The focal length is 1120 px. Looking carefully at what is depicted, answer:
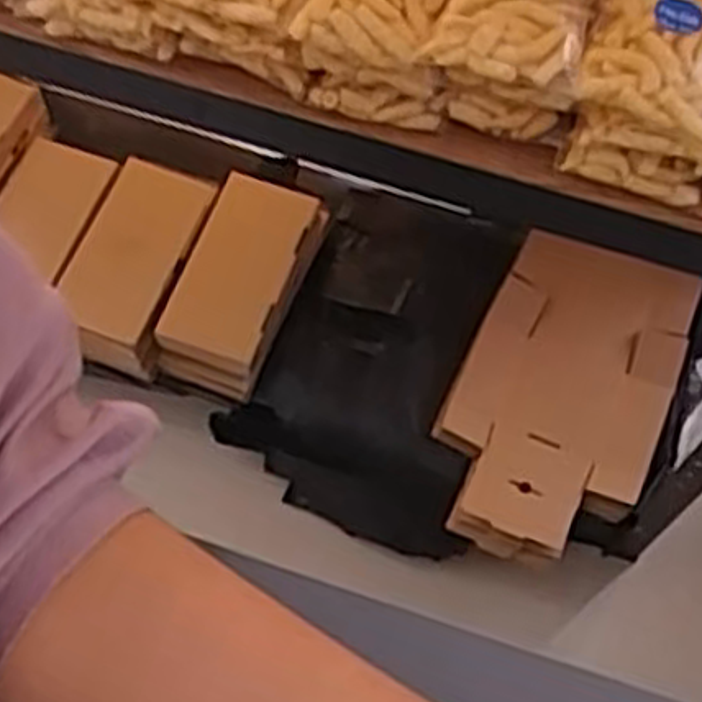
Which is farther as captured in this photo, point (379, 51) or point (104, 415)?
point (379, 51)

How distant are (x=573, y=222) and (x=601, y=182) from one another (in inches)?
1.52

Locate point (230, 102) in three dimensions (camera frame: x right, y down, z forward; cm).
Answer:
(-8.0, -16.4, 73.3)

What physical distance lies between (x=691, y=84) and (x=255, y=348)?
0.643 m

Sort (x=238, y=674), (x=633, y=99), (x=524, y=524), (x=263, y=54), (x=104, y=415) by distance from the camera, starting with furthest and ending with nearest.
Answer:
(x=524, y=524) → (x=263, y=54) → (x=633, y=99) → (x=104, y=415) → (x=238, y=674)

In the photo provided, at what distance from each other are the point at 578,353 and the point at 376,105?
0.611 metres

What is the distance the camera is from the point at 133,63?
715mm

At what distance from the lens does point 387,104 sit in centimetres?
68.6

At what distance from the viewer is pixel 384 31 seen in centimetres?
63.0

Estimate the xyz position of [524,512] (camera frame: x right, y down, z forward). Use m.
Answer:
(0.176, 0.163, 1.151)

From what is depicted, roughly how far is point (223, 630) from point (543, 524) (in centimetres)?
87.0

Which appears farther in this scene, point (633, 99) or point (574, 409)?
point (574, 409)

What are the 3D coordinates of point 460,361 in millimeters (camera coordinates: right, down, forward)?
(120, 11, 1230)

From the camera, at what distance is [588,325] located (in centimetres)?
123.5

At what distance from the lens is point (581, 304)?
123.8 cm

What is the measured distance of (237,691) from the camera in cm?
30.7

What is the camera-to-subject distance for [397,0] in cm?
63.7

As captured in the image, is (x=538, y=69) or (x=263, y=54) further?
(x=263, y=54)

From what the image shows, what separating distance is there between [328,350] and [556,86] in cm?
65.3

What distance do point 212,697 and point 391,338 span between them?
936 mm

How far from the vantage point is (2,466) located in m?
0.325

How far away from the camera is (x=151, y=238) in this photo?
119.6cm

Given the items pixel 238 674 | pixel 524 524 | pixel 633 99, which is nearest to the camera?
pixel 238 674
